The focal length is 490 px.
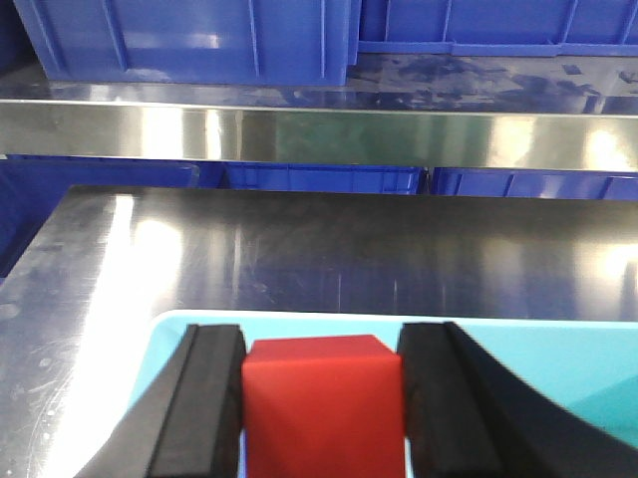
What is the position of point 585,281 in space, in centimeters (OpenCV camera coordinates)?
(23.5, 5.2, 43.9)

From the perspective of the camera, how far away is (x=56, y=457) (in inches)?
12.49

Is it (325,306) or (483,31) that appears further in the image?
(483,31)

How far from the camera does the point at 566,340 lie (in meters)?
0.278

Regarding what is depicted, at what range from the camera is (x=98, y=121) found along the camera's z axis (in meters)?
0.466

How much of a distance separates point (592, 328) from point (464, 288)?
16.0cm

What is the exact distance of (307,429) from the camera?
0.319ft

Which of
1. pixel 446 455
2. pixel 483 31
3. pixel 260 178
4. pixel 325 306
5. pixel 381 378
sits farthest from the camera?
pixel 260 178

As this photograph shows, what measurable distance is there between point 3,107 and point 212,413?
490 mm

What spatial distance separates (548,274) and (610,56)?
0.328 metres

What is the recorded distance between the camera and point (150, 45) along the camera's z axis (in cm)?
49.2

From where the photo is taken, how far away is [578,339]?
27.7 centimetres

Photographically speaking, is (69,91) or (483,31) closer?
(69,91)

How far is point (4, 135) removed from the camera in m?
0.478

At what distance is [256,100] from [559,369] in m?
0.335

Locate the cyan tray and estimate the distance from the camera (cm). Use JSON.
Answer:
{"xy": [544, 349], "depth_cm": 28.3}

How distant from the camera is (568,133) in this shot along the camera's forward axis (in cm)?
45.9

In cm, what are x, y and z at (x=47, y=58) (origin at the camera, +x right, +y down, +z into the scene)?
(-27.5, -16.7, 49.8)
